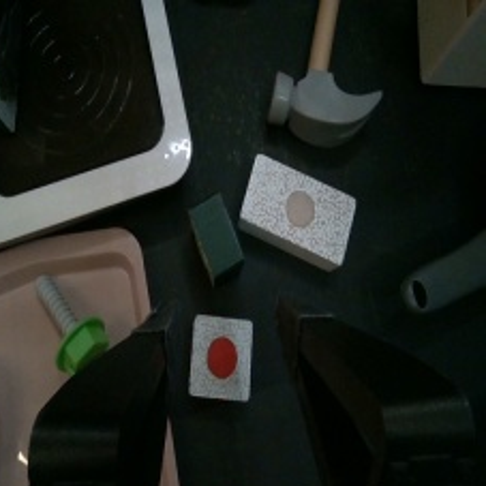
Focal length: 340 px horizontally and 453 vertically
Estimate how far from the lens the toy hammer seen at (326, 97) is.
[1] 21.1 centimetres [2] 10.3 centimetres [3] 43.6 centimetres
[1] 21.1 centimetres

Looking at the small green block seen at (215, 236), how wide is it?
[1] 0.6 centimetres [2] 1.1 centimetres [3] 2.1 centimetres [4] 0.3 centimetres
[3] 2.1 centimetres

How far is the small green block seen at (215, 236) located from the toy hammer seen at (326, 97)?
[1] 4.6 centimetres [2] 10.0 centimetres
[2] 10.0 centimetres

Distance of the small green block seen at (215, 236) from the lens?
[1] 41.2 centimetres [2] 19.1 centimetres
[2] 19.1 centimetres

How far is the speckled white tile seen at (300, 210) from me, looking through this camera?
[1] 7.1 centimetres [2] 20.4 centimetres [3] 34.6 centimetres [4] 12.0 centimetres
[2] 20.4 centimetres

